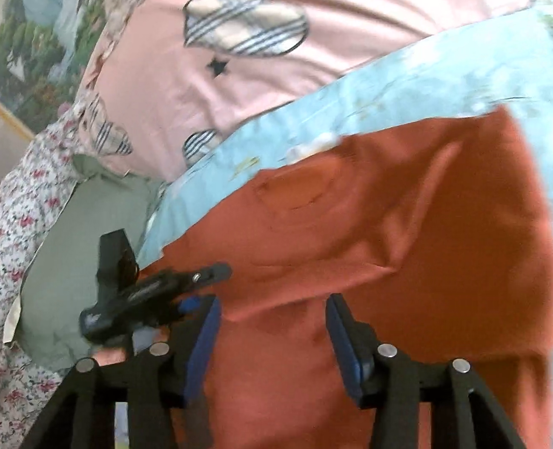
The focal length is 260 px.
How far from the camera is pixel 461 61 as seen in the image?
234mm

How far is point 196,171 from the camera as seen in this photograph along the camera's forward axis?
60.4 cm

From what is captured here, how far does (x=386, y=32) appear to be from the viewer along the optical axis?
0.30 m

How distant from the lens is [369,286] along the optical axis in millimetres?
217

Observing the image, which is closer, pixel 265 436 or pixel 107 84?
pixel 265 436

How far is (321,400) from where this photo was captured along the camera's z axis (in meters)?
0.19

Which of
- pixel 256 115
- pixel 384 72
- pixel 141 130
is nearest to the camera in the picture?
pixel 384 72

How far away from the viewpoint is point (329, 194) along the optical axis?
0.31m

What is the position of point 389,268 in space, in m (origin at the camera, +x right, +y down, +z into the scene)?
(0.099, 0.038, 0.212)

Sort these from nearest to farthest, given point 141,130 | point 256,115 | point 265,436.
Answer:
point 265,436 < point 256,115 < point 141,130

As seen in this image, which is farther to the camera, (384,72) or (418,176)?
(384,72)

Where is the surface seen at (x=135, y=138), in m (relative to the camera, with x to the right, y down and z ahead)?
(-0.368, -0.230, 0.591)

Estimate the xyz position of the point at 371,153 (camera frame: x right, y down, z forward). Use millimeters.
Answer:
(107, -80, 276)

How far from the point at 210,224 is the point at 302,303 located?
0.25 metres

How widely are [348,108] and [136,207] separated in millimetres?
609

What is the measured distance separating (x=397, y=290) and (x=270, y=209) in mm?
218

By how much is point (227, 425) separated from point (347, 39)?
532 mm

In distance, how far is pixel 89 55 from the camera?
0.60 metres

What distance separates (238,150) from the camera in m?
0.50

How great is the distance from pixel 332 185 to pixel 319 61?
23.2cm

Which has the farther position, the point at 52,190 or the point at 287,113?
the point at 52,190

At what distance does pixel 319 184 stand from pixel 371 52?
0.25 metres

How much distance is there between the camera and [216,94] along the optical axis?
457mm
